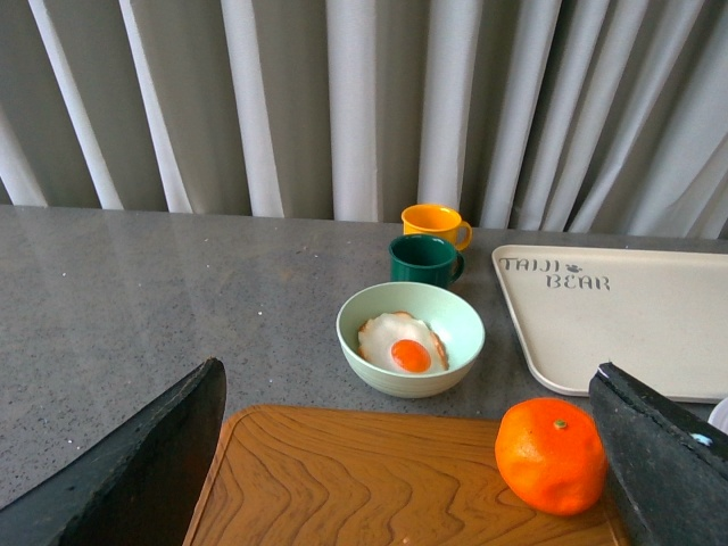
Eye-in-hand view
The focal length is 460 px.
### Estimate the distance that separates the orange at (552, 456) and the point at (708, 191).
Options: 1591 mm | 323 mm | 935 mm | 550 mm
550 mm

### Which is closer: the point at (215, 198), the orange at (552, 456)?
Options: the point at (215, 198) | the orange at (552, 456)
the orange at (552, 456)

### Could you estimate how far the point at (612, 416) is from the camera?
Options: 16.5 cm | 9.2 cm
9.2 cm

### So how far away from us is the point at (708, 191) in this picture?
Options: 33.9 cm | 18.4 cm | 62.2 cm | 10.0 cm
62.2 cm

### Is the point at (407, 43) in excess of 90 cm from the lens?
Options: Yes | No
No

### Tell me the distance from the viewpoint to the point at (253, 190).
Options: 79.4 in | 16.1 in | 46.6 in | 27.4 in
27.4 in

